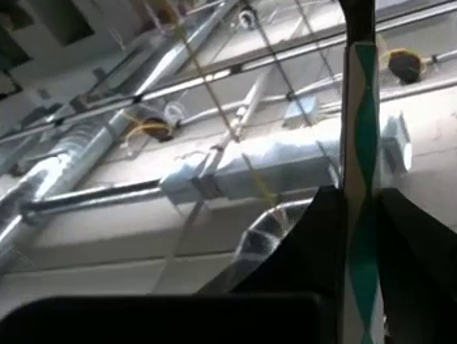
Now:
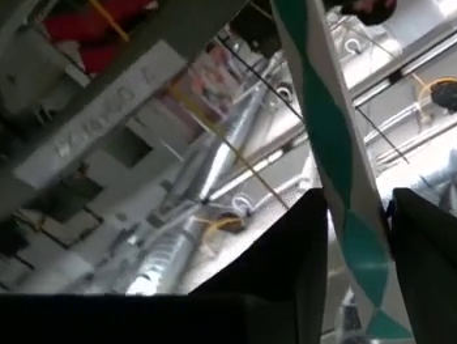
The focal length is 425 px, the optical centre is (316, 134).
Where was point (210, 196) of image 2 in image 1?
[143, 96]
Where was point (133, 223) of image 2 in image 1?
[55, 103]
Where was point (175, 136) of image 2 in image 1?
[124, 24]
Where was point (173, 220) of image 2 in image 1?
[98, 109]
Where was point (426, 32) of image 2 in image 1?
[404, 0]
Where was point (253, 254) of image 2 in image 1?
on the gripper
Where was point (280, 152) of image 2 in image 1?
[226, 72]
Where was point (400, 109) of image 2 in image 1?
hidden
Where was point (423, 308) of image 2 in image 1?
on the gripper
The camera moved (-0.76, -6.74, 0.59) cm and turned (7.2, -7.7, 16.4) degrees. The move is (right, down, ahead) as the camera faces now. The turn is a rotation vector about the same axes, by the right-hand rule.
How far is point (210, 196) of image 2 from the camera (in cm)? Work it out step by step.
Match in image 1: (143, 96)
Lens distortion: small
Without the rotation = (143, 96) rotated by (-7.2, 7.7, -16.4) degrees = (209, 190)
Shift in y = 190 - 196 = -6 px, too small to triangulate
Depth ≈ 518.4 cm
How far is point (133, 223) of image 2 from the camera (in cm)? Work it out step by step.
Match in image 1: (55, 103)
Lens distortion: small
Without the rotation = (55, 103) rotated by (-7.2, 7.7, -16.4) degrees = (135, 219)
Shift in y = 219 - 223 = -4 px, too small to triangulate
Depth ≈ 547.5 cm
